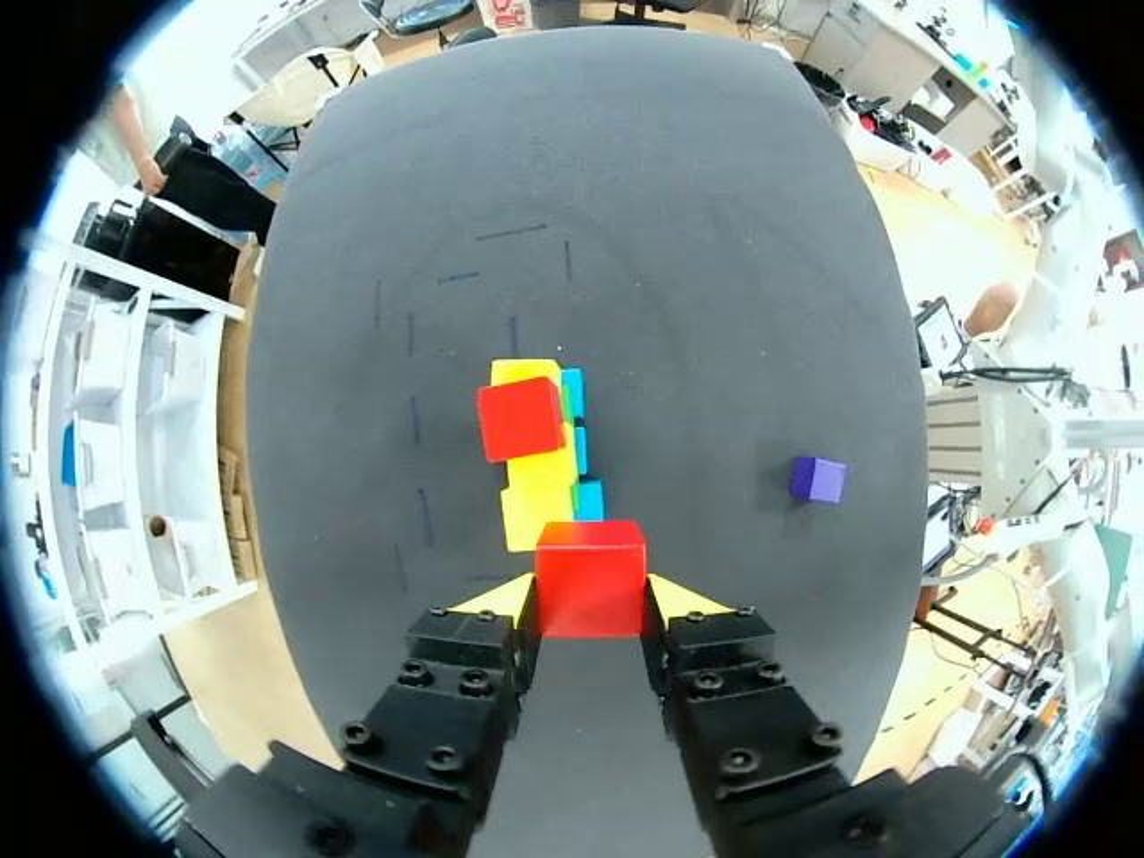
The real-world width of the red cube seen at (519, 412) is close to 0.032 metres.
